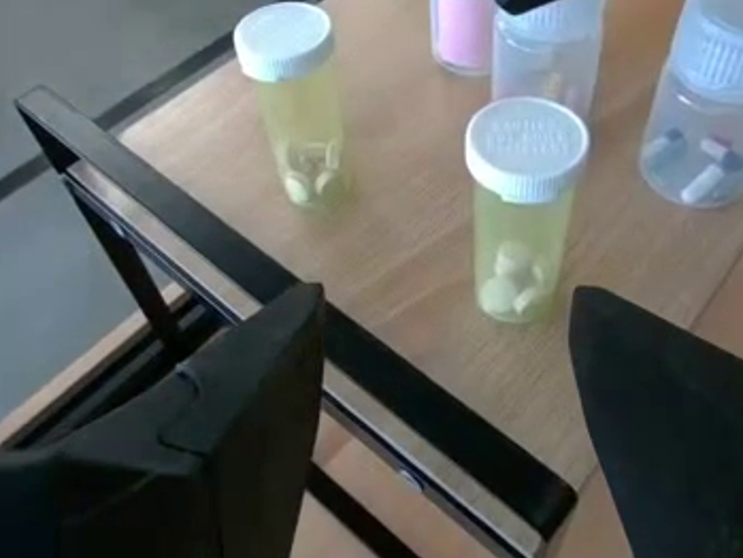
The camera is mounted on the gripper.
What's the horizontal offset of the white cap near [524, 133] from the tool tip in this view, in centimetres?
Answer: 1.7 cm right
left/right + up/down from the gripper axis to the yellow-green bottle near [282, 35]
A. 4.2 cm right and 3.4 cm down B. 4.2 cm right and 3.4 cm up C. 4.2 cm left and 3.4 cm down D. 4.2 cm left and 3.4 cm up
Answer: D. 4.2 cm left and 3.4 cm up
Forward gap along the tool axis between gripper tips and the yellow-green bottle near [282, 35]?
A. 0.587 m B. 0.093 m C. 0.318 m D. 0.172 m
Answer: B. 0.093 m
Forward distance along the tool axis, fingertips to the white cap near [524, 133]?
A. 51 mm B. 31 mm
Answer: A. 51 mm
